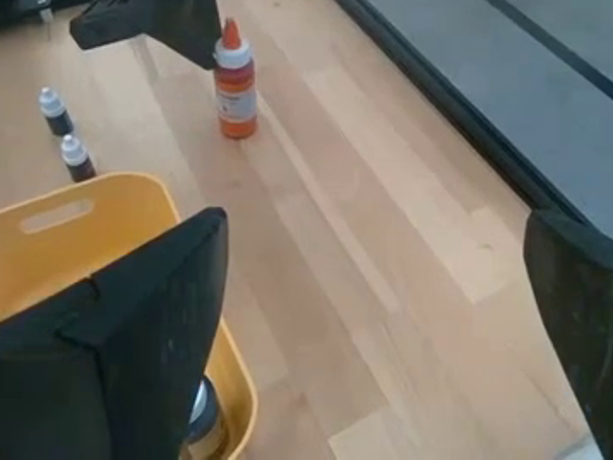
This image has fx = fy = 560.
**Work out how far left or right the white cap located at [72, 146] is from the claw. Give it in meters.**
left 0.221 metres

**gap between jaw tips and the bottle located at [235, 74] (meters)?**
0.368 metres

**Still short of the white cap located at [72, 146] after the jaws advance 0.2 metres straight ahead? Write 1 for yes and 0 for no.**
1

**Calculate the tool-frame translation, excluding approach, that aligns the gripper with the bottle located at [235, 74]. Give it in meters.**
left 0.086 metres, then down 0.044 metres

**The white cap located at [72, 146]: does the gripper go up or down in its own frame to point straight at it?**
down

